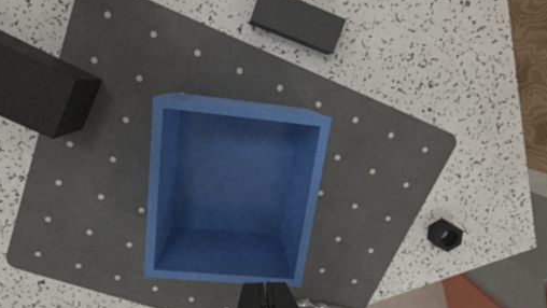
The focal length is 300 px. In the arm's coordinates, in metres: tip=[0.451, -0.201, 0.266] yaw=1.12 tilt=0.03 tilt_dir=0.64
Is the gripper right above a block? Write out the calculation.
Block: pixel (296, 21)
Where the gripper would land: (246, 167)
Error right in the picture ≈ 0.048 m
Error up in the picture ≈ 0.149 m
Picture right, in the arm's axes = (cos(yaw), sin(yaw)) = (cos(1.12), sin(1.12)) = (0.436, 0.900)
Picture up, in the arm's axes = (-sin(yaw), cos(yaw)) = (-0.900, 0.436)
Move = error right × picture right + error up × picture up = 0.048 × (0.436, 0.900) + 0.149 × (-0.900, 0.436) = (-0.113, 0.108) m
Goal = tip + move = (0.451, -0.201) + (-0.113, 0.108) = (0.338, -0.093) m
Length of the move = √((-0.113)² + 0.108²) = 0.156 m
Lined up (within 0.02 m)? 0.156 ≥ 0.02, so no
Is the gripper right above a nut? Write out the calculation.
Nut: pixel (448, 239)
Where the gripper would land: (246, 167)
Error right in the picture ≈ 0.247 m
Error up in the picture ≈ -0.096 m
Picture right, in the arm's axes = (cos(yaw), sin(yaw)) = (cos(1.12), sin(1.12)) = (0.436, 0.900)
Picture up, in the arm's axes = (-sin(yaw), cos(yaw)) = (-0.900, 0.436)
Move = error right × picture right + error up × picture up = 0.247 × (0.436, 0.900) + (-0.096) × (-0.900, 0.436) = (0.194, 0.180) m
Goal = tip + move = (0.451, -0.201) + (0.194, 0.180) = (0.645, -0.021) m
Length of the move = √(0.194² + 0.180²) = 0.265 m
Lined up (within 0.02 m)? 0.265 ≥ 0.02, so no
